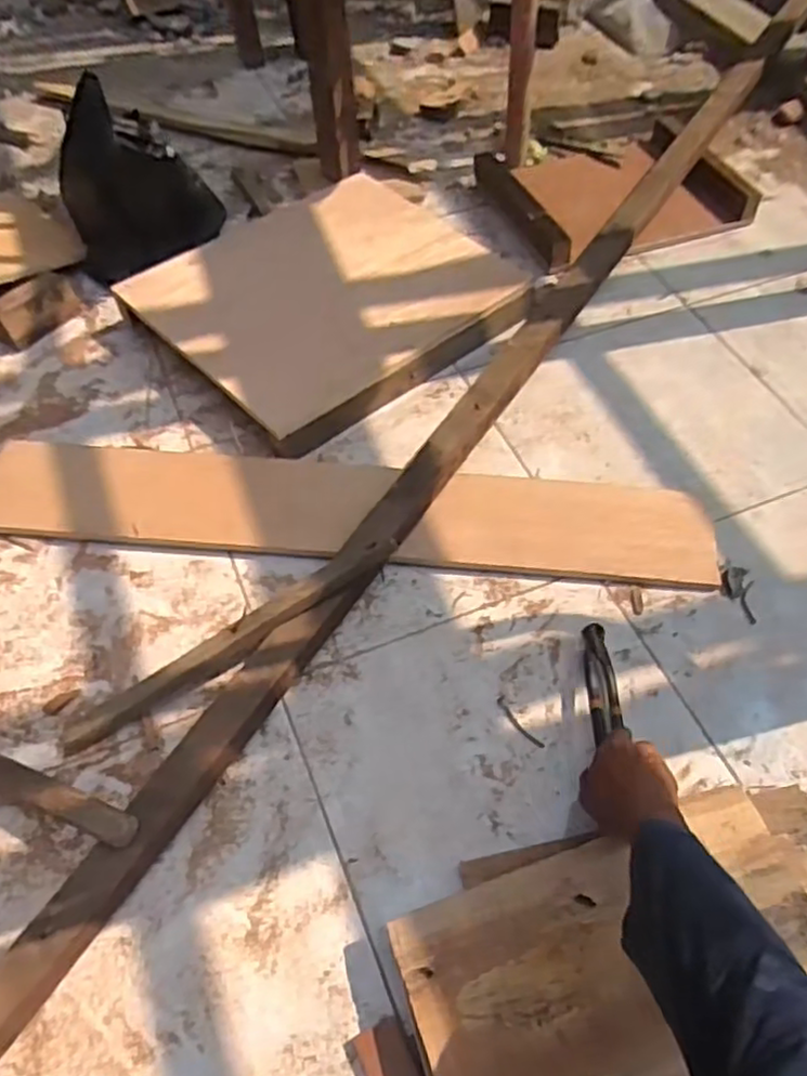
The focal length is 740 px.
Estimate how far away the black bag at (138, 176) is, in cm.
110.6
